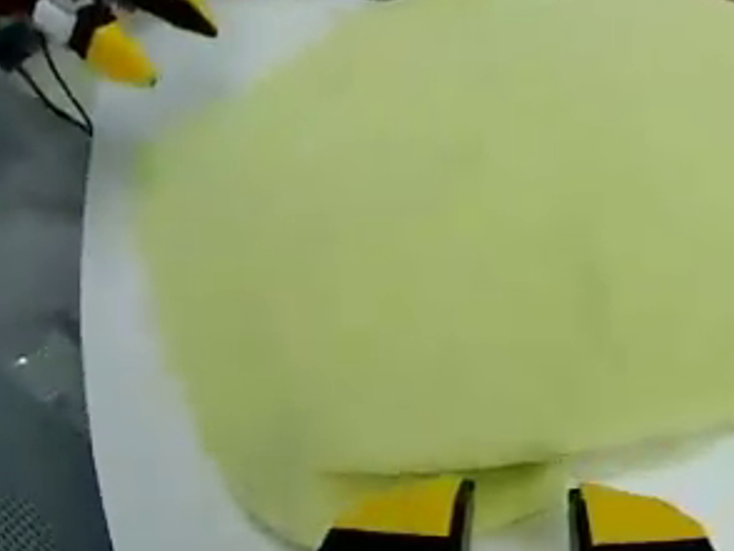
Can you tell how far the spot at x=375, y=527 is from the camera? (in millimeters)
91 mm
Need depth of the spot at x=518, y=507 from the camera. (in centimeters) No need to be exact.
13 cm
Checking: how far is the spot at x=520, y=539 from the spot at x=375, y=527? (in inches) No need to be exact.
2 in
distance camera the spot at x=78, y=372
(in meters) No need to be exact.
0.23 m
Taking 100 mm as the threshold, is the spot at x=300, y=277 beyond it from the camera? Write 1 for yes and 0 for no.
1
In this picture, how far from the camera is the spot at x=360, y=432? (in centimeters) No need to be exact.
16 cm
